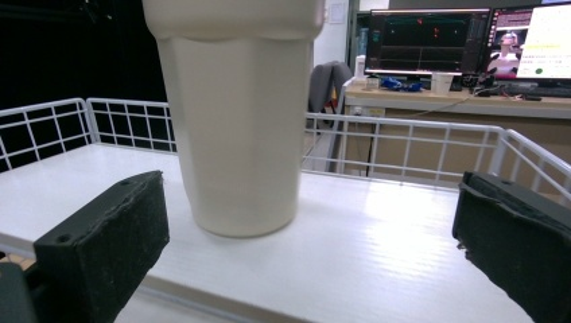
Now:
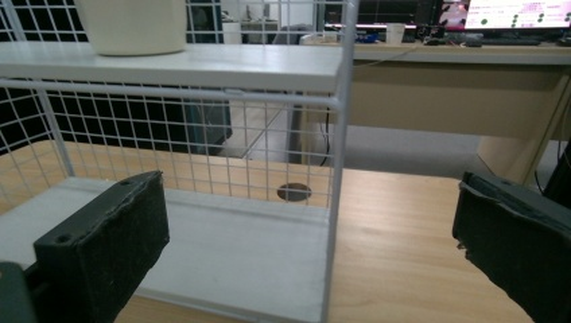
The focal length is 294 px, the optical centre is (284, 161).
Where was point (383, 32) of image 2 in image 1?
[426, 79]
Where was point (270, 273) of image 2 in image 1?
out of view
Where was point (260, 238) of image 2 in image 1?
out of view
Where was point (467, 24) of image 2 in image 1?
[520, 73]
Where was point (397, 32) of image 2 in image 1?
[445, 83]
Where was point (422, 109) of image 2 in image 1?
[471, 162]
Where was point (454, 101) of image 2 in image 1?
[508, 155]
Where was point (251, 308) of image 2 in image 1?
out of view
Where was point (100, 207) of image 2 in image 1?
on the gripper
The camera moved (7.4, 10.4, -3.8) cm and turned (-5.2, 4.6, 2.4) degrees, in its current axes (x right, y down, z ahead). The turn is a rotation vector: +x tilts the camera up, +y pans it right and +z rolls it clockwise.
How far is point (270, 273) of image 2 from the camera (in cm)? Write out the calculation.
In image 1: out of view, so can't triangulate
Depth ≈ 27.0 cm
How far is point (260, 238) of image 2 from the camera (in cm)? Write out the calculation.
In image 1: out of view, so can't triangulate
Depth ≈ 31.2 cm
